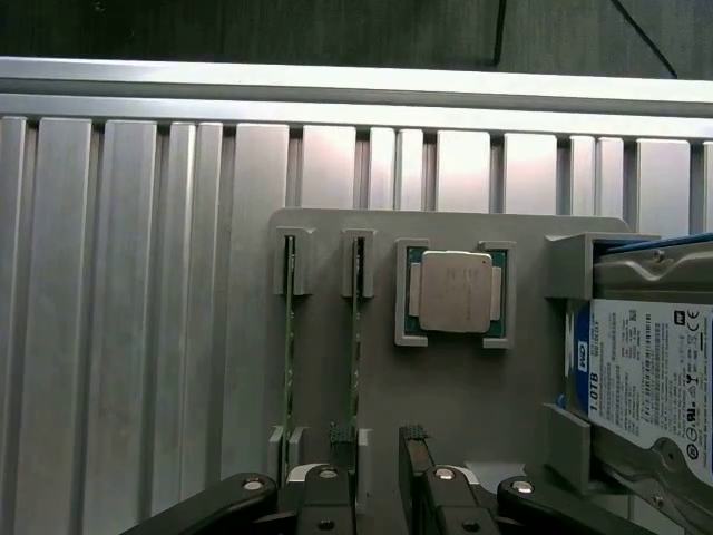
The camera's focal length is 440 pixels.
From where the picture was taken, the spot at pixel (685,155) is about 25.9 cm away.
The scene depth at the spot at pixel (155,436) is 25.1 cm.
Judging by eye, the spot at pixel (498,91) is 26.1 cm from the camera.
The range from the camera to the spot at pixel (235,252) is 25.4 cm.
In this image, the depth of the spot at pixel (264,108) is roughly 26.0 cm.
